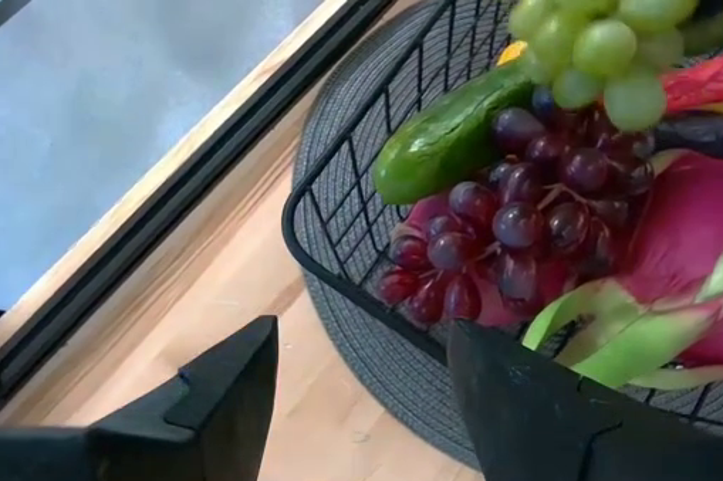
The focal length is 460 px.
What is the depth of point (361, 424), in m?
0.280
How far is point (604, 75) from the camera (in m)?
0.164
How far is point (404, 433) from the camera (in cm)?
27.8
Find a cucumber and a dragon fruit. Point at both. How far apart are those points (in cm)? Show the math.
Cucumber: at (438, 149), depth ≈ 21.0 cm
Dragon fruit: at (685, 310), depth ≈ 15.8 cm
Difference in the image plane ≈ 10.0 cm
Depth difference = 21.0 − 15.8 = 5.2 cm
Total distance = √(difference in the image plane² + depth difference²) = √(10.0² + 5.2²) = 11.3 cm
